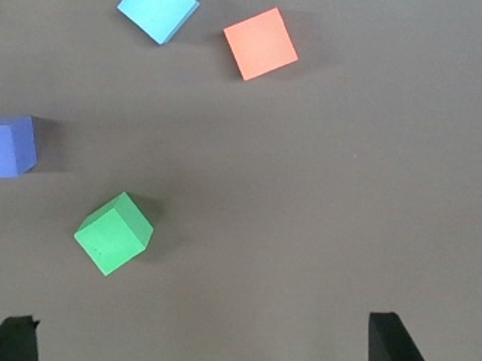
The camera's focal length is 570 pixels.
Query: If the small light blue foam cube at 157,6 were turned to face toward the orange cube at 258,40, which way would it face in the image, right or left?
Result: Right
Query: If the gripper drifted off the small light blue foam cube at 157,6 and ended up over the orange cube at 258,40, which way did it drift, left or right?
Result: Right
